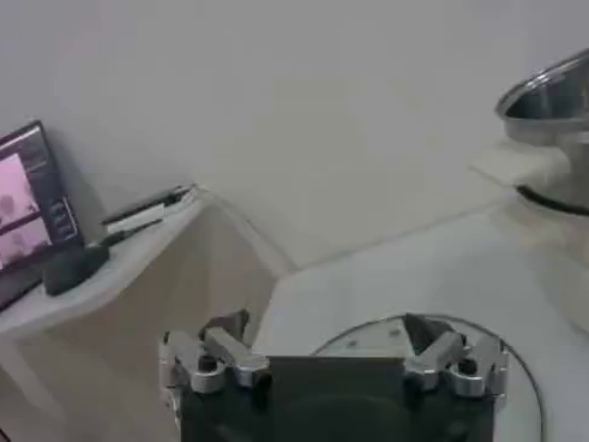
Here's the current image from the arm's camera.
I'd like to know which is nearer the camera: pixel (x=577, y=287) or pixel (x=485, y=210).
pixel (x=577, y=287)
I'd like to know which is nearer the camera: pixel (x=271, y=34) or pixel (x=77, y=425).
pixel (x=271, y=34)
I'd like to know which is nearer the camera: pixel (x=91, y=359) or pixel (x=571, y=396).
pixel (x=571, y=396)
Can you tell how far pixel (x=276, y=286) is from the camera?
approximately 762 mm
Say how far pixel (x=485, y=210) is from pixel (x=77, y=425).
approximately 1139 mm
